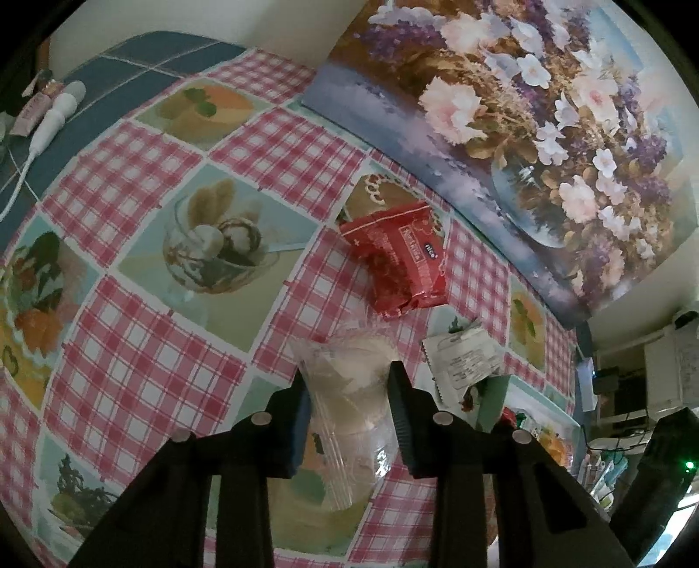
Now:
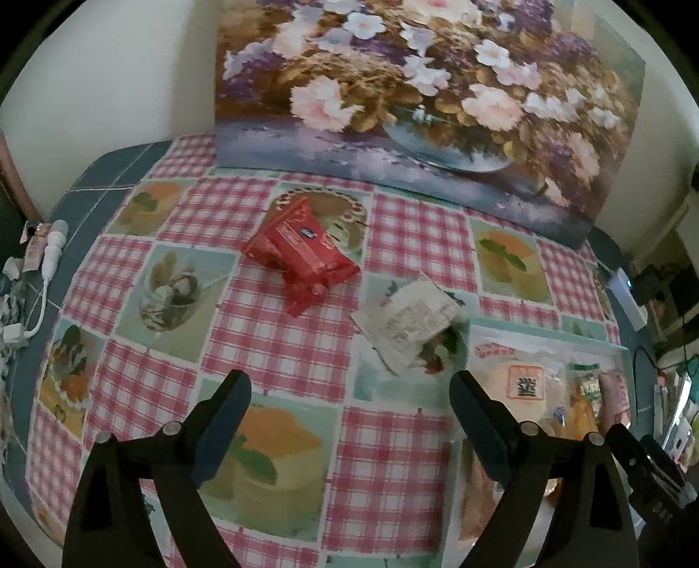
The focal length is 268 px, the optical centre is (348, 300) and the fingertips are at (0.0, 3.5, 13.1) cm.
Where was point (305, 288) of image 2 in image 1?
[400, 303]
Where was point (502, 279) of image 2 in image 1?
[520, 340]
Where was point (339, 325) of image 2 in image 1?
[410, 347]
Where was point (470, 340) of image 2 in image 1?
[506, 394]
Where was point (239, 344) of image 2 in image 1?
[307, 341]
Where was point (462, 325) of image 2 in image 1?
[500, 377]
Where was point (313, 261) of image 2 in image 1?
[426, 284]
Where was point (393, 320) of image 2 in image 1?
[459, 359]
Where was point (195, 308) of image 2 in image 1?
[253, 274]
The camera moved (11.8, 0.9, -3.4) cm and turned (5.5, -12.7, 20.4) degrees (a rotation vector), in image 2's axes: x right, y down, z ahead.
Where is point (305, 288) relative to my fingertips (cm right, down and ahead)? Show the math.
In image 1: (400, 303)
Lens distortion: small
Corrected for the turn = (400, 303) rotated by (-5.5, 12.7, -20.4) degrees = (467, 299)
Parallax in x = 467 − 305 = 162 px
Pixels from centre = 467 − 348 = 119 px
Depth = (focal length × move right − pixels from centre × move ahead) / parallax = (268 × 11.8 − 119 × (-3.4)) / 162 = (3162.4 − (-404.6)) / 162 = 3567 / 162 = 22.0 cm
Right of the camera = (x − centre x) × depth / focal length = (305 − 348) × 22.0 / 268 = -3.5 cm
Down from the camera = (y − centre y) × depth / focal length = (288 − 300) × 22.0 / 268 = -1.0 cm
Offset = (right, down, depth) − fingertips = (-3.5, -1.0, 22.0) − (0.0, 3.5, 13.1) = (-3.5, -4.5, 8.9) cm
Between the fingers? no
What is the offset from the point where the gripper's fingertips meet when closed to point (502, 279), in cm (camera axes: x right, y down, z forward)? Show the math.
In image 1: (520, 340)
Lens distortion: too large to triangulate
Depth by eye ≈ 27.2 cm
Right of the camera ≈ 17.7 cm
Down from the camera ≈ -2.3 cm
Offset = (right, down, depth) − fingertips = (17.7, -2.3, 27.2) − (0.0, 3.5, 13.1) = (17.7, -5.8, 14.1) cm
Between the fingers? no
